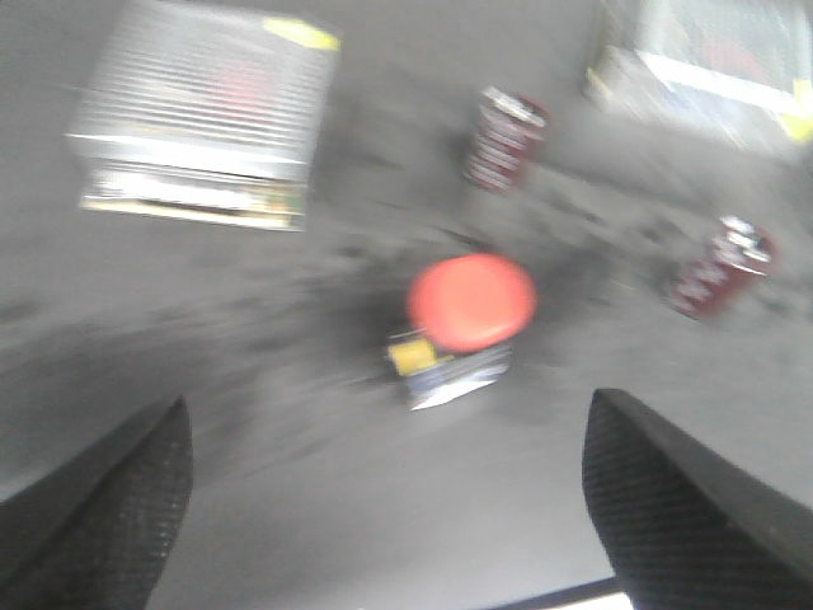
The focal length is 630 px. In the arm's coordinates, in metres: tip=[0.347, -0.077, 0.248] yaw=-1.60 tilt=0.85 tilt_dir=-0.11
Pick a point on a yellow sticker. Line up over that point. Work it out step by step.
Yellow sticker: pixel (300, 32)
Spot straight below the gripper: (346, 523)
Error right in the image: about -0.038 m
Error up in the image: about 0.258 m
Image right, in the arm's axes = (cos(yaw), sin(yaw)) = (cos(-1.60), sin(-1.60)) = (-0.029, -1.000)
Image up, in the arm's axes = (-sin(yaw), cos(yaw)) = (1.000, -0.029)
Move = error right * image right + error up * image up = -0.038 * (-0.029, -1.000) + 0.258 * (1.000, -0.029) = (0.259, 0.031) m
New position = tip + move = (0.347, -0.077) + (0.259, 0.031) = (0.606, -0.046) m
Length of the move = sqrt(0.259^2 + 0.031^2) = 0.261 m
Lined up already (within 0.02 m)? 0.261 >= 0.02, so no
